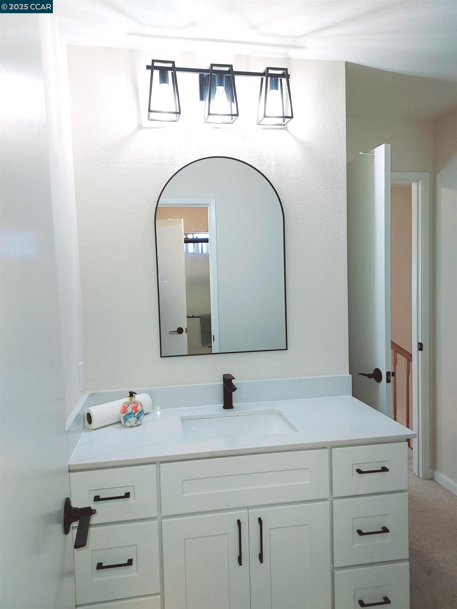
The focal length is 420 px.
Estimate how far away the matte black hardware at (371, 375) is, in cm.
206.2
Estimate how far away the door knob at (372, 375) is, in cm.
206.2
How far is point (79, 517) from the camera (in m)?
0.81
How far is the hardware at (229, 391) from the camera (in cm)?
190.7
